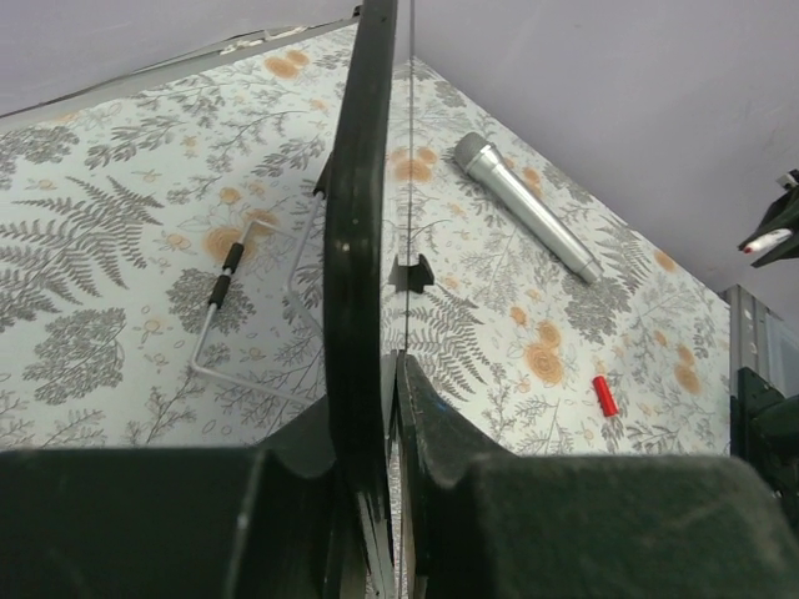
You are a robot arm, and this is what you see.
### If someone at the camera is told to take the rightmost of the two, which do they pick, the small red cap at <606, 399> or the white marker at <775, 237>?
The white marker

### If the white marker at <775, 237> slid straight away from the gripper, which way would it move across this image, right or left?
Right

